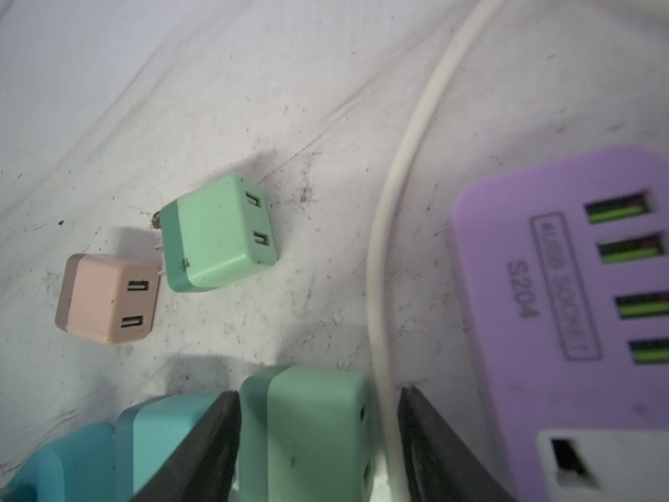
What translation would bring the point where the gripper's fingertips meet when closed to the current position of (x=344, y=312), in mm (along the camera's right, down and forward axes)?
(11, -23, 28)

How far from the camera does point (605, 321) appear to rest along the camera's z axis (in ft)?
0.236

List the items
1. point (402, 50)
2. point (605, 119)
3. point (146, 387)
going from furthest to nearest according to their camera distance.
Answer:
point (146, 387) → point (402, 50) → point (605, 119)

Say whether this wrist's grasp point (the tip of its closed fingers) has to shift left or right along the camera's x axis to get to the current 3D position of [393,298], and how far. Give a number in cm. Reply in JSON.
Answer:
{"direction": "right", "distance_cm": 3.1}

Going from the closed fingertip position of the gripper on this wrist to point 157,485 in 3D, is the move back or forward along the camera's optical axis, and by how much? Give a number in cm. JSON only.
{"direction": "back", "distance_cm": 3.6}

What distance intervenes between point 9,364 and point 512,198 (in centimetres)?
33.9

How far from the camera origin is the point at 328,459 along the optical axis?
0.308ft

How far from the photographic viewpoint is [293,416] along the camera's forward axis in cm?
9.8

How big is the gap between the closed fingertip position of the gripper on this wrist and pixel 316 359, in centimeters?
3.1

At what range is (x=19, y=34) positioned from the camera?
0.260m

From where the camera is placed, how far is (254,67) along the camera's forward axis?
0.154 metres

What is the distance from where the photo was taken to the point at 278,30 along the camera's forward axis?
151mm

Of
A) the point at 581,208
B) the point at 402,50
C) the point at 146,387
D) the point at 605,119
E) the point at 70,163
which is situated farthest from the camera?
the point at 70,163

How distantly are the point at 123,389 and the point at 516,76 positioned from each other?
0.806 ft

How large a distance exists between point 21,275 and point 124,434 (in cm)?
19.1

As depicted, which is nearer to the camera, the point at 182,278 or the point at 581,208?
the point at 581,208

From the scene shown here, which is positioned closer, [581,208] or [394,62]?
[581,208]

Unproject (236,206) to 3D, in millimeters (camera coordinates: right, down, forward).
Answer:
(-42, -18, 117)

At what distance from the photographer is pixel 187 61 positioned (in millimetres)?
173

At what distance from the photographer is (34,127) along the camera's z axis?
0.753ft

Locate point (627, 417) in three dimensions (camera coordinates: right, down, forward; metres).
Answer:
(0.065, 0.035, 0.069)

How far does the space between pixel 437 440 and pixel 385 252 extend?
6.5 cm

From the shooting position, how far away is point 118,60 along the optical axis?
0.198m

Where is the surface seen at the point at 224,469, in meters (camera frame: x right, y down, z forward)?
(-0.033, 0.062, 0.085)

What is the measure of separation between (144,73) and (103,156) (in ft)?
0.206

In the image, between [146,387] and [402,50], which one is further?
[146,387]

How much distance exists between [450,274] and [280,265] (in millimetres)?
75
